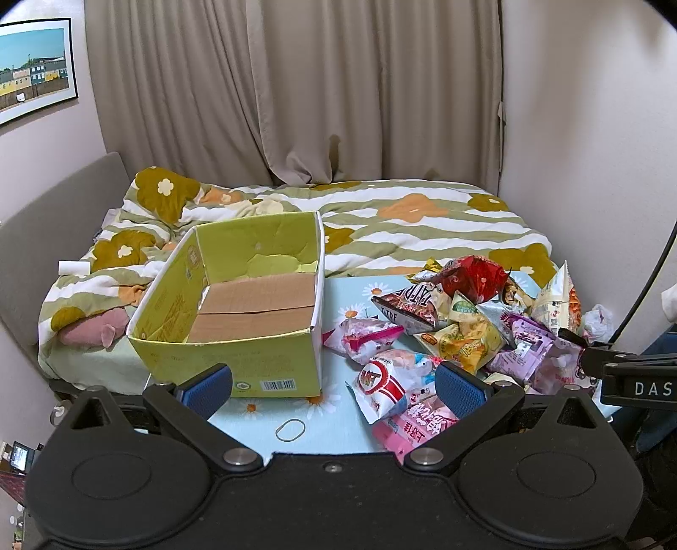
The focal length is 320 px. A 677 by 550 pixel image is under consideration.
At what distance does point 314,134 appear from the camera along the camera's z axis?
1348 mm

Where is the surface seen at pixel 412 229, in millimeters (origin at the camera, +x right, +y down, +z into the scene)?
(258, -231, 1061)

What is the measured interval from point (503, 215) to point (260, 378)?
1149mm

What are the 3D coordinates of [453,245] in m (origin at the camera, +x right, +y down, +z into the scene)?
(0.374, -0.162, 0.968)

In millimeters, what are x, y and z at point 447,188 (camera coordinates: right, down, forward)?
(472, -463, 1258)

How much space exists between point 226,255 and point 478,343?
46.3 cm

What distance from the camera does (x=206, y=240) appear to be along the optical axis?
0.559 metres

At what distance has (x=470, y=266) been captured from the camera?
43.6cm

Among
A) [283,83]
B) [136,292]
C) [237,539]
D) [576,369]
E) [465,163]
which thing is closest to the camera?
[237,539]

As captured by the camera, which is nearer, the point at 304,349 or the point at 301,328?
the point at 304,349

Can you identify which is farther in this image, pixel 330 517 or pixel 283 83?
pixel 283 83

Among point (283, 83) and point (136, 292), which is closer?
point (136, 292)

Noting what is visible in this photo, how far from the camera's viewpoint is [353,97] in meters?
1.242

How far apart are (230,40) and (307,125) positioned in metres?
0.591

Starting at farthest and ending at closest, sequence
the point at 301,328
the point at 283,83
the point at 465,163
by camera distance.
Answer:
the point at 465,163 > the point at 283,83 > the point at 301,328

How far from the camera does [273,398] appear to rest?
0.404 m

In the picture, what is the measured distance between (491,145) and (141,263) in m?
1.617

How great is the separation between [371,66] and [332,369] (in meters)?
1.347

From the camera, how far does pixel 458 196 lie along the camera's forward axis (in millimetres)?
1233

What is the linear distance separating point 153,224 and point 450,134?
141.4cm

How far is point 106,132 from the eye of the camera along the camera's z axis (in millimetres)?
1218

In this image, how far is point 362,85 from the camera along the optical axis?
1207 millimetres

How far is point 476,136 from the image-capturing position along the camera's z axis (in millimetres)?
1318
